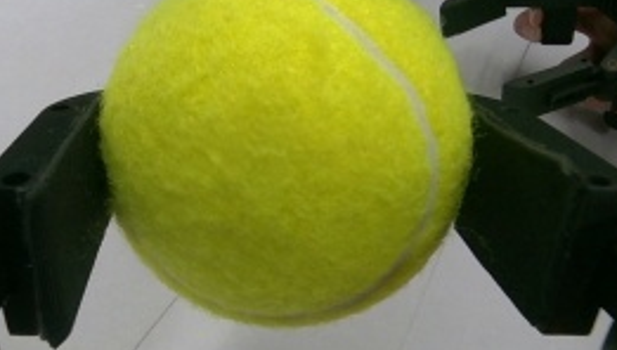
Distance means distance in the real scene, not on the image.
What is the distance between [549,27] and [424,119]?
1.003ft

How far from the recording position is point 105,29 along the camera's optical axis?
0.30 m

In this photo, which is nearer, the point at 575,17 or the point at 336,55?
the point at 336,55

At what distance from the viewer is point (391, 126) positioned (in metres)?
0.06

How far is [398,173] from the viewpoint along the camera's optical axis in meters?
0.07

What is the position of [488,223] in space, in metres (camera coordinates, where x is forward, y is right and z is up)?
(0.096, 0.032, -0.009)

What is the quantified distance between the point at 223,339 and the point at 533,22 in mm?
272

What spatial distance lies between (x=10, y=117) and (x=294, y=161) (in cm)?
23.7

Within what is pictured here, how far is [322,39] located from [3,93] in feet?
0.82

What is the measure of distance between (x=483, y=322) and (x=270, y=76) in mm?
226

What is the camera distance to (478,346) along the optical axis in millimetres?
245

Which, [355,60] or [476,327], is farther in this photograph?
[476,327]

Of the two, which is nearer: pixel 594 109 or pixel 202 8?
pixel 202 8

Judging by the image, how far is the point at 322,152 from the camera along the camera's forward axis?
63 mm

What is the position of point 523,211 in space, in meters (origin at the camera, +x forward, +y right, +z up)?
(0.086, 0.034, -0.006)

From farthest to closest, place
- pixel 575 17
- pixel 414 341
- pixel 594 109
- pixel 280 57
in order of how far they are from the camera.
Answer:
pixel 594 109 → pixel 575 17 → pixel 414 341 → pixel 280 57

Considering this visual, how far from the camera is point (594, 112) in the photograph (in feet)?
1.26

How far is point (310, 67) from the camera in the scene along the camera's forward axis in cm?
6.2

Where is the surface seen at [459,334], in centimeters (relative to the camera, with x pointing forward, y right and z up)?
(24.6, 6.8, -7.3)

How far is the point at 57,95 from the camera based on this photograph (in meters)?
0.26

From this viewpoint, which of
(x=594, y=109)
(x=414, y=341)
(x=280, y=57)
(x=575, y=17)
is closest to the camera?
(x=280, y=57)

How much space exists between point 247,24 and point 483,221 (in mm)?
59

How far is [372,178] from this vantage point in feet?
0.21
